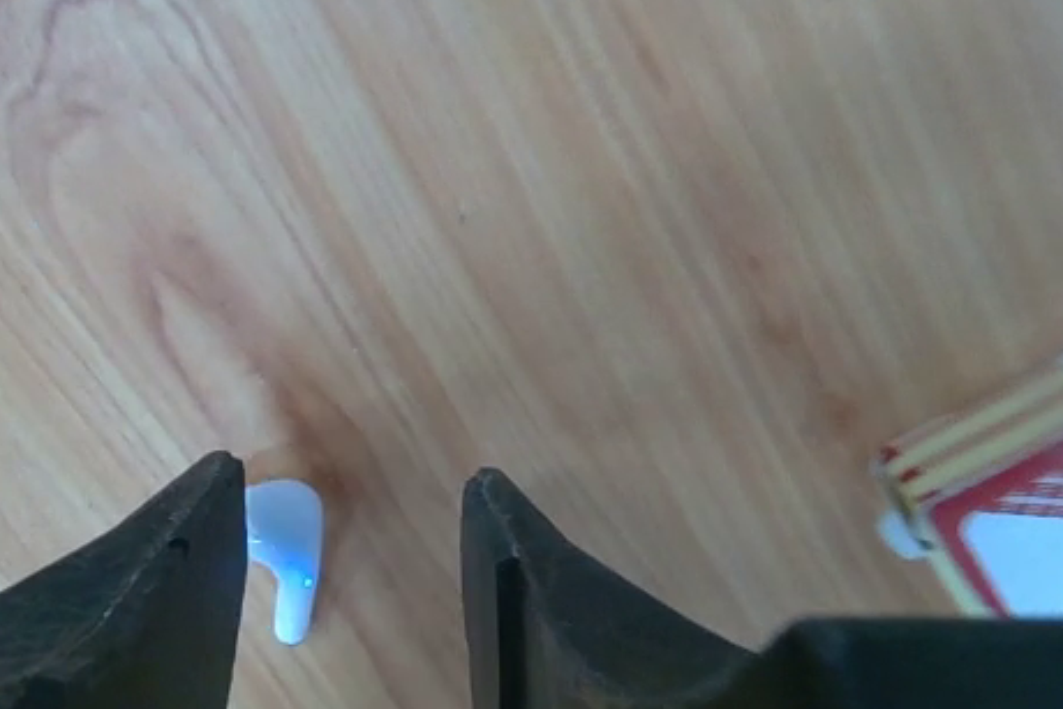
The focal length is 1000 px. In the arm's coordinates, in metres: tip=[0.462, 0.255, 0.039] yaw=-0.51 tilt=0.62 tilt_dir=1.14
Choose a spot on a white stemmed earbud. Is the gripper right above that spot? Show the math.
White stemmed earbud: pixel (280, 504)
Going straight down, the gripper lands at: (360, 446)
Gap right in the image: about -0.014 m
Gap up in the image: about -0.010 m
Image right, in the arm's axes = (cos(yaw), sin(yaw)) = (cos(-0.51), sin(-0.51)) = (0.873, -0.488)
Image up, in the arm's axes = (-sin(yaw), cos(yaw)) = (0.488, 0.873)
Move = gap right * image right + gap up * image up = -0.014 * (0.873, -0.488) + (-0.010) * (0.488, 0.873) = (-0.017, -0.002) m
Target = tip + move = (0.462, 0.255) + (-0.017, -0.002) = (0.445, 0.253) m
Distance to move = sqrt((-0.017)^2 + (-0.002)^2) = 0.017 m
Lined up (within 0.02 m)? 0.017 < 0.02, so yes
